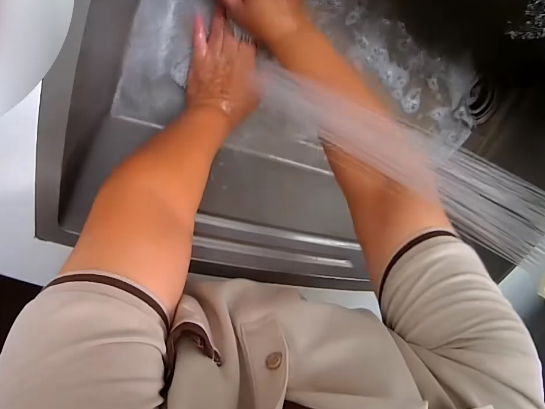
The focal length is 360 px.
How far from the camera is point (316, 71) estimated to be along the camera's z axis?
357 millimetres

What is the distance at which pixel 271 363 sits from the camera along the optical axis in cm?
20.7

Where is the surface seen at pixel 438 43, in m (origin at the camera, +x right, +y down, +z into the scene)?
(0.265, -0.237, 0.466)

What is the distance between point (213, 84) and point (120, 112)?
141 mm

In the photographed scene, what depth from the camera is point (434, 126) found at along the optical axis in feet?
1.91

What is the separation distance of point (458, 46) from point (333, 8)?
23.9cm

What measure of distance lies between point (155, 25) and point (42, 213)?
0.26m

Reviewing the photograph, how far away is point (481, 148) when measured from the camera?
2.075 feet

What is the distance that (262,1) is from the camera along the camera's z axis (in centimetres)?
32.9

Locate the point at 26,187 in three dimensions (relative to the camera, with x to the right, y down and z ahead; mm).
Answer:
(-208, -9, 249)

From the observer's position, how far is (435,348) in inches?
8.22

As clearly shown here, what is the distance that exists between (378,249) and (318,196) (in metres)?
0.24

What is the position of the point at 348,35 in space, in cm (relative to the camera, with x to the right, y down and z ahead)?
(10.8, -22.3, 43.1)

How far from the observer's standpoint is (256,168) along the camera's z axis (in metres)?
0.51

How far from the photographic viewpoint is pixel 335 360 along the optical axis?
206 mm

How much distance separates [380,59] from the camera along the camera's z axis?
466 mm
